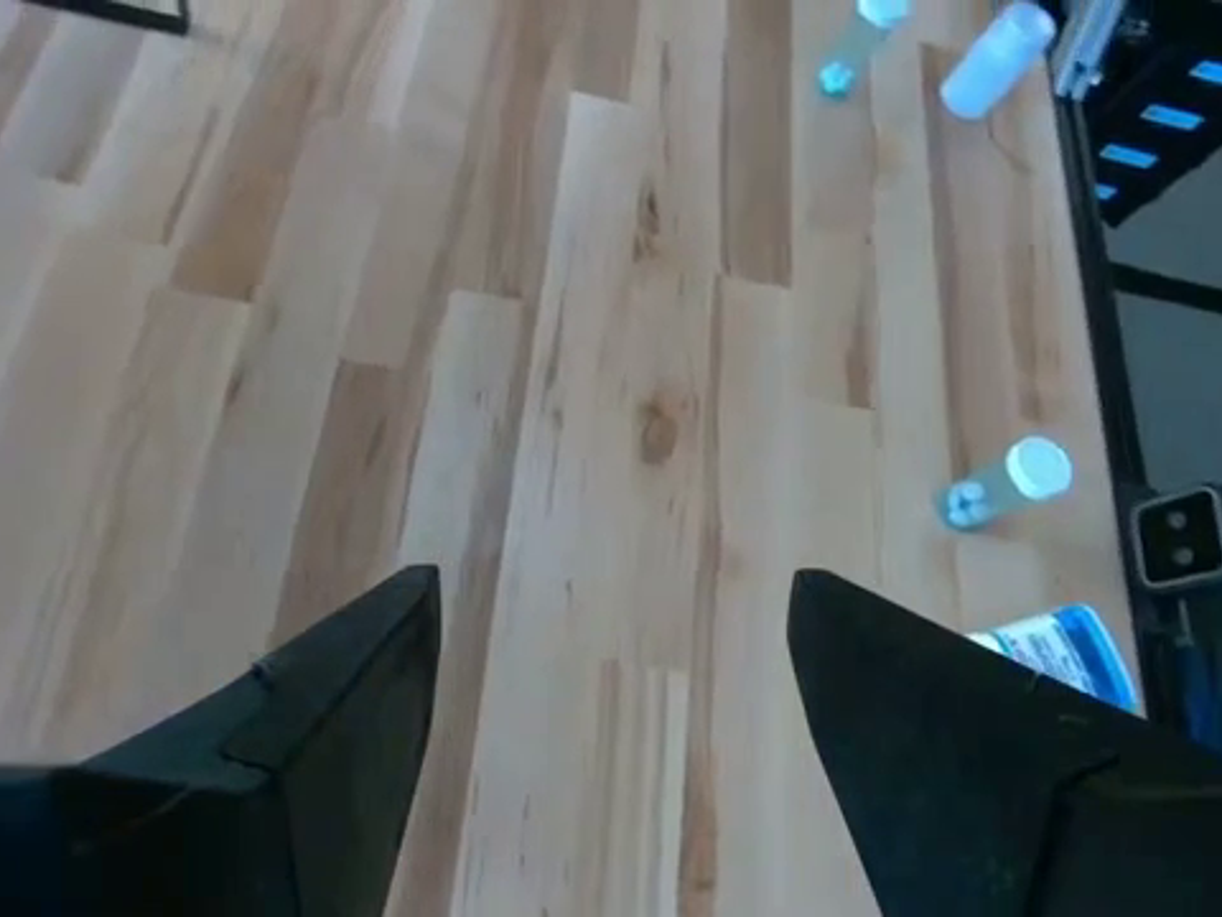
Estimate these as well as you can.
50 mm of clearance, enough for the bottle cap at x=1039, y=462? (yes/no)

Yes.

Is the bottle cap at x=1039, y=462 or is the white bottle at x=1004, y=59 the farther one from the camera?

white bottle

